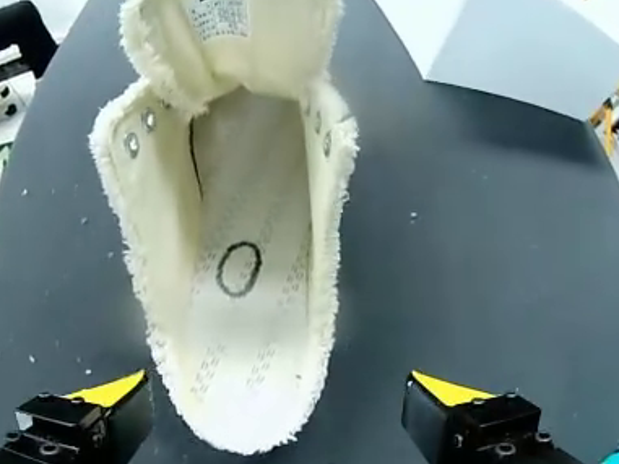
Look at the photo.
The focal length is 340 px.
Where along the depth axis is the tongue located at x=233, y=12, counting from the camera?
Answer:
From the viewpoint of this photo, the tongue located at x=233, y=12 is 0.130 m away.
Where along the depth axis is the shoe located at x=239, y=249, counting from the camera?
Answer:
From the viewpoint of this photo, the shoe located at x=239, y=249 is 0.184 m away.
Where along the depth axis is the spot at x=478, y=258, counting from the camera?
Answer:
From the viewpoint of this photo, the spot at x=478, y=258 is 0.221 m away.
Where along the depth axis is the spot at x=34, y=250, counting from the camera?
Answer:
From the viewpoint of this photo, the spot at x=34, y=250 is 0.171 m away.
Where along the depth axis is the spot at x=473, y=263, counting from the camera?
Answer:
From the viewpoint of this photo, the spot at x=473, y=263 is 0.218 m away.
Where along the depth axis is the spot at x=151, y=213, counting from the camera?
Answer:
From the viewpoint of this photo, the spot at x=151, y=213 is 0.126 m away.
